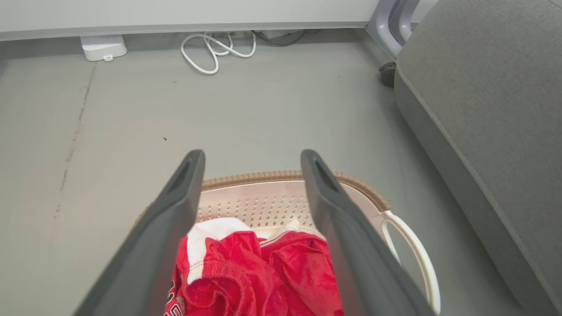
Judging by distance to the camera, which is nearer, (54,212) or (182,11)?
(54,212)

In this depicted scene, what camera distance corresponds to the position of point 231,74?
1.976ft

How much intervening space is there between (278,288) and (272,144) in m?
0.285

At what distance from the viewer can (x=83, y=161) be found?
0.421 meters

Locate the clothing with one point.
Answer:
[262, 282]

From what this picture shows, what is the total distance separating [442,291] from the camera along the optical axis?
0.428 metres

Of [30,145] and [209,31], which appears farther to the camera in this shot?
[209,31]

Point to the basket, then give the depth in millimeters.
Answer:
(258, 201), 334 millimeters

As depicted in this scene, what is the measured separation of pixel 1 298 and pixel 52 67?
1.551 feet

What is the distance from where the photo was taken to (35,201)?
374mm

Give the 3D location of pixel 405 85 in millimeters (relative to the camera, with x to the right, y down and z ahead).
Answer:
(252, -147, 517)

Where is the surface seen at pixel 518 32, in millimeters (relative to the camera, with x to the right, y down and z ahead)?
(314, -165, 327)

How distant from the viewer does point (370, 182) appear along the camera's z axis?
51.1cm

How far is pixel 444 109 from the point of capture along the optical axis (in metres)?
0.439

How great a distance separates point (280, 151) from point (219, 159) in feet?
0.403

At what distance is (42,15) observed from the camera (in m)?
0.442

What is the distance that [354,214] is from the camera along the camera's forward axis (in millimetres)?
74

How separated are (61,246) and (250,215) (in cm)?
28.9

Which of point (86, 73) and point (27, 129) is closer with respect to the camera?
point (27, 129)
